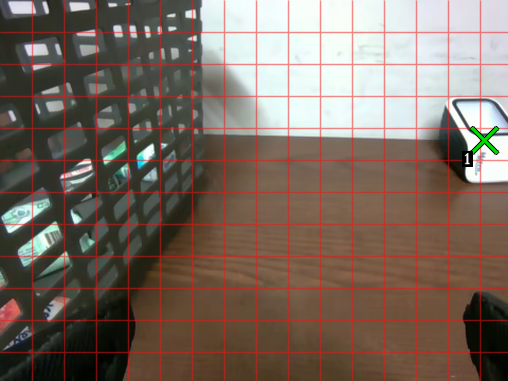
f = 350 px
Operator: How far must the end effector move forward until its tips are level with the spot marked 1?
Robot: 36.7 centimeters
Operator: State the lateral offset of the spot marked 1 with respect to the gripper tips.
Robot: Right: 24.9 centimeters
